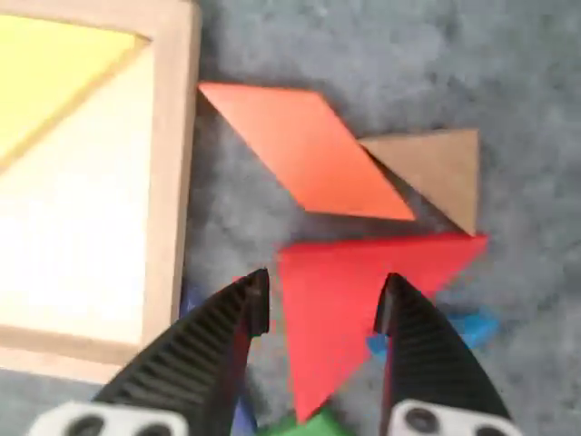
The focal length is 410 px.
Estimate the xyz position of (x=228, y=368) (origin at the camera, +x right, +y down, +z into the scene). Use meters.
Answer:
(-0.013, 0.034, 0.091)

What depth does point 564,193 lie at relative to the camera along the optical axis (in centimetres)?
13.3

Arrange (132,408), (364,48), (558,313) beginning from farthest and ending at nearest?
1. (558,313)
2. (364,48)
3. (132,408)

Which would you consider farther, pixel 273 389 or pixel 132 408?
pixel 273 389

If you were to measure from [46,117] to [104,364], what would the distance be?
0.09m

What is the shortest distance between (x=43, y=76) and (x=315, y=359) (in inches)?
4.92

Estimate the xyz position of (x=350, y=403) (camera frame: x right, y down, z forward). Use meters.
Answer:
(0.026, 0.076, 0.165)

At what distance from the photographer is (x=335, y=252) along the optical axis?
0.13m

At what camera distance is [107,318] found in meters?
0.15

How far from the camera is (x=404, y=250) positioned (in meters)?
0.13

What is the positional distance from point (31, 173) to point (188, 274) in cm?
6.0

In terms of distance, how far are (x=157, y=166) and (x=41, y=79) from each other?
0.04 m

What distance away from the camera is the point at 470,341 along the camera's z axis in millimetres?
143

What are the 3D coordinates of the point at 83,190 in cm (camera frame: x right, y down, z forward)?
(-6.6, -0.7, 13.4)

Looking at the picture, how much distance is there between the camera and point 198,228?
142mm

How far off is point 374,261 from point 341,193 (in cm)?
2.6

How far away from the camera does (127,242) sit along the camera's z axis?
0.14 metres

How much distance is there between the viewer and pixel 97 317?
150 mm

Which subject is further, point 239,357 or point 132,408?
point 239,357

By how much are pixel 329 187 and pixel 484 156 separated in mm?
50

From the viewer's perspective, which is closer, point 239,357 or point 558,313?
point 239,357

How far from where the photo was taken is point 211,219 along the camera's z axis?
141 mm

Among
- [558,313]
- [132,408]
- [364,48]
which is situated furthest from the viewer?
[558,313]
